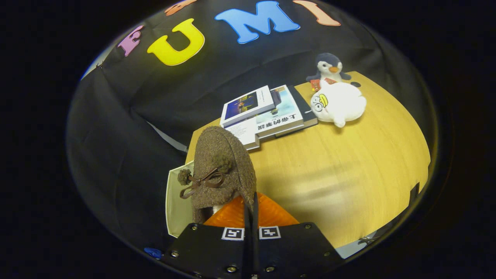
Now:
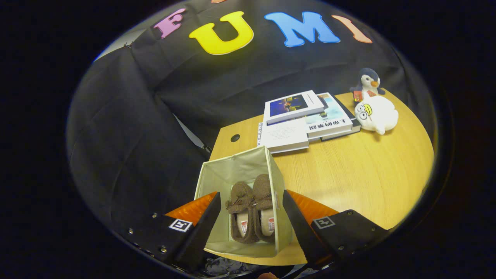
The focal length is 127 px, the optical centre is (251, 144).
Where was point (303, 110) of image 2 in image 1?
[253, 109]
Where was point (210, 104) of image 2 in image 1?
[179, 110]
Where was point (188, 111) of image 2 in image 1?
[163, 119]
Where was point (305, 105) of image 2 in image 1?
[256, 104]
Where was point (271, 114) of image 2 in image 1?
[226, 117]
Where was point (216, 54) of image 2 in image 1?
[173, 65]
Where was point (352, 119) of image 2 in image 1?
[307, 112]
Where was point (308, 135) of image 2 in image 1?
[257, 135]
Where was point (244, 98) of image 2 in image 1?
[208, 101]
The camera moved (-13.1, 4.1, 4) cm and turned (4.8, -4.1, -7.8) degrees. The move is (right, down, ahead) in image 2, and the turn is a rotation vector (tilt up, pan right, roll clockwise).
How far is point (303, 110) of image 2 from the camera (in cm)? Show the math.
In image 1: (253, 109)
Lens distortion: too large to triangulate
Depth by eye ≈ 41.8 cm
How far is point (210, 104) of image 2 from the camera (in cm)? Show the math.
In image 1: (179, 110)
Lens distortion: too large to triangulate
Depth by eye ≈ 75.2 cm
